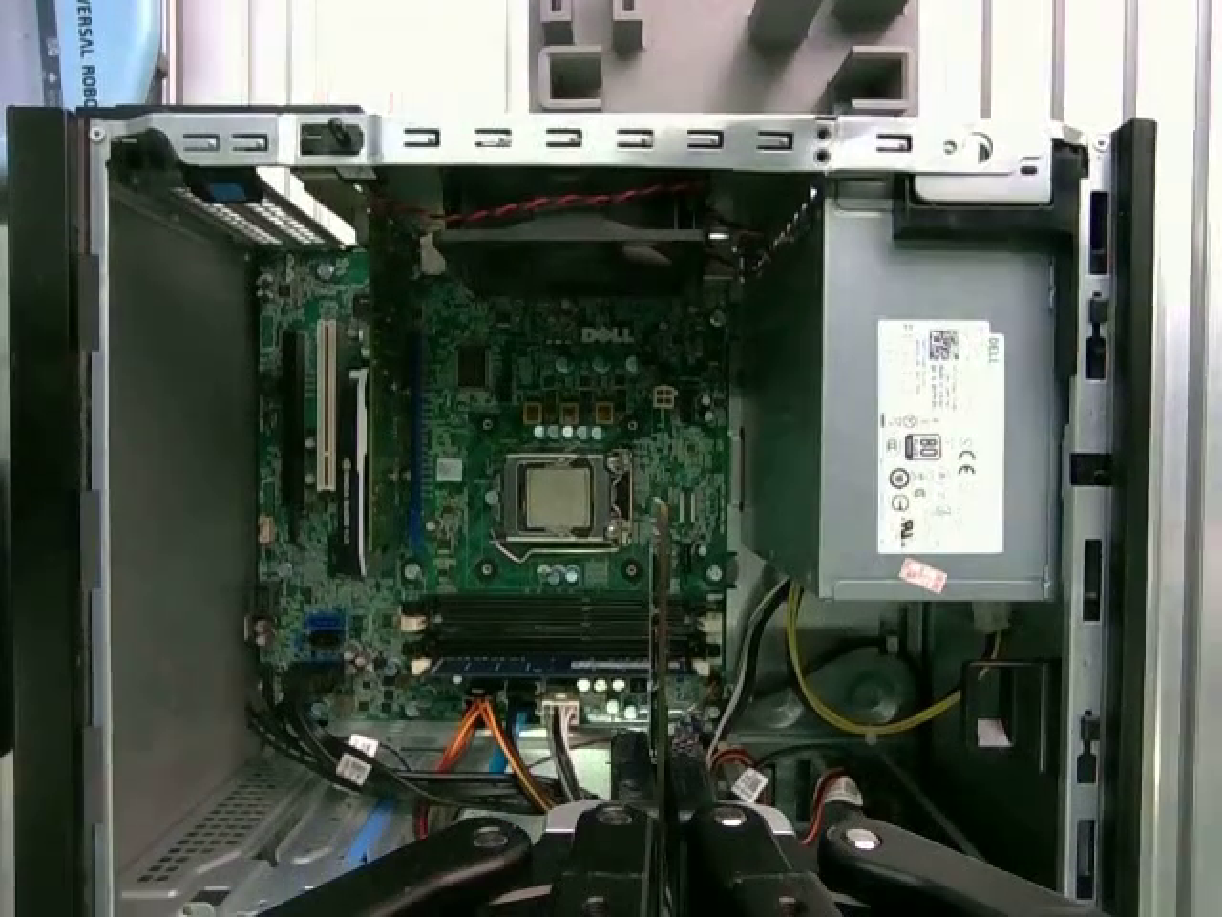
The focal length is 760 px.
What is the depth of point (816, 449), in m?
0.26
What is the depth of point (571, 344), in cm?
39.1
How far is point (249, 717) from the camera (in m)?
0.37
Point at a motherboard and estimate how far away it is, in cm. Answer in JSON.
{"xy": [472, 453], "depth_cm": 39.2}
